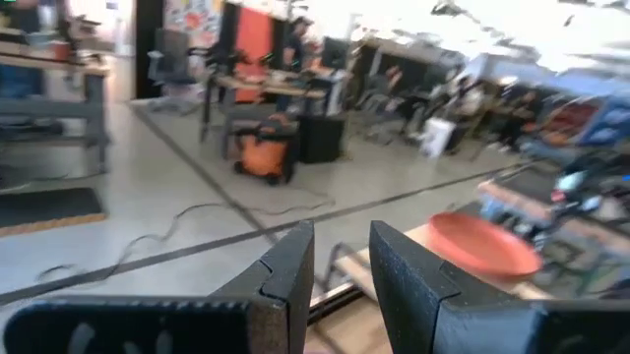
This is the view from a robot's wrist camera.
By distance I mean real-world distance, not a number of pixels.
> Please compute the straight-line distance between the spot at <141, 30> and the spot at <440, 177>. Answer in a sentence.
The Euclidean distance from the spot at <141, 30> to the spot at <440, 177> measures 16.1 ft.
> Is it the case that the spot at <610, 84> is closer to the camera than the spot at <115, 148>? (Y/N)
N
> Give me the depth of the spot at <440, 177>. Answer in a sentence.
The camera is separated from the spot at <440, 177> by 16.0 ft.
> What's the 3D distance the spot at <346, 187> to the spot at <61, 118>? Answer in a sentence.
The vector from the spot at <346, 187> to the spot at <61, 118> has a length of 8.8 ft.
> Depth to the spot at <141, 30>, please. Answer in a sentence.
The camera sees the spot at <141, 30> at a depth of 14.8 ft.
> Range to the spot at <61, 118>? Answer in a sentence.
Seen from the camera, the spot at <61, 118> lies at a depth of 7.8 ft.
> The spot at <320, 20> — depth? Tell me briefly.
The spot at <320, 20> is at a depth of 15.6 ft.
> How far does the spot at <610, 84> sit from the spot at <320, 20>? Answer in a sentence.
The straight-line distance between the spot at <320, 20> and the spot at <610, 84> is 13.6 ft.
